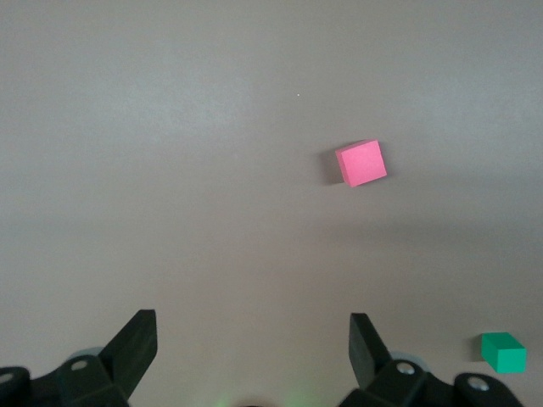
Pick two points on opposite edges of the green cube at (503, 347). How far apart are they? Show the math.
Real span ≈ 7.1 cm
Edge pixels: (503, 332), (503, 372)
Apparent span = 372 - 332 = 40 px
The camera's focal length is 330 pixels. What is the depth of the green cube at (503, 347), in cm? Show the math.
Depth = focal length × real span / apparent span = 330 × 7.1 / 40 = 58.6 cm
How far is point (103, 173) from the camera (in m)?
0.594
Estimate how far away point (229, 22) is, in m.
0.535
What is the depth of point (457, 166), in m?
0.570
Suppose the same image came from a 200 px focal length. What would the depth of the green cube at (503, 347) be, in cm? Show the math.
Depth = focal length × real span / apparent span = 200 × 7.1 / 40 = 35.5 cm
